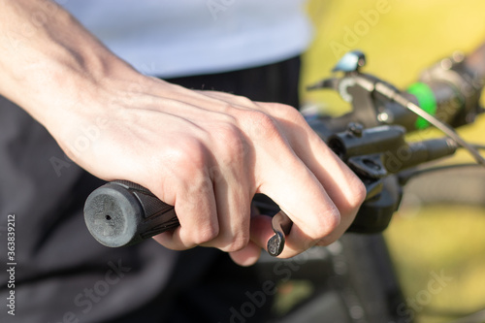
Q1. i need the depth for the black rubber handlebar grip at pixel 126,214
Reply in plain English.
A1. Estimated at 47.0 centimeters.

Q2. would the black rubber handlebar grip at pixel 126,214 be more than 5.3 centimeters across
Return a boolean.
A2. false

